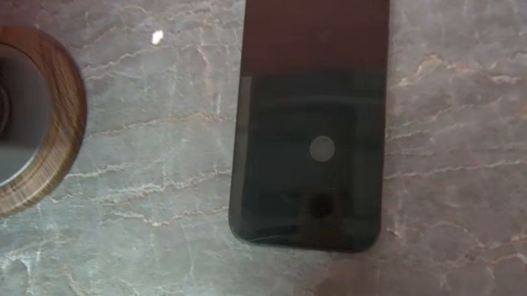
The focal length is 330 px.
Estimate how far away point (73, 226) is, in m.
0.165
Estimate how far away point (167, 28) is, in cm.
17.5
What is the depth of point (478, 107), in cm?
16.3
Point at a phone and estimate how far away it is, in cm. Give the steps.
Location: (307, 175)
Opposite edges: (239, 86), (385, 93)
Apparent size = √((385 - 239)² + (93 - 86)²) = 146 px
True size ≈ 7.1 cm
Distance from the camera = focal length × true size / apparent size = 330 × 7.1 / 146 = 16.0 cm
